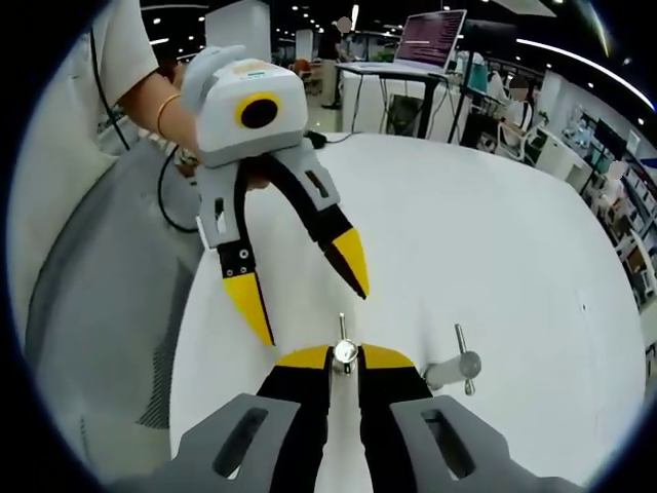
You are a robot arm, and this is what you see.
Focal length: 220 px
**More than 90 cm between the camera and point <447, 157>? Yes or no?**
no

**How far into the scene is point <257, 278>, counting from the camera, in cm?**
13.1 cm

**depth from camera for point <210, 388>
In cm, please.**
14.1 cm

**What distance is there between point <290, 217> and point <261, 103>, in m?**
0.186 m

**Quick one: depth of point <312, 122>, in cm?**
251.7 cm

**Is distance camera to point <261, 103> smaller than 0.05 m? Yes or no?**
no

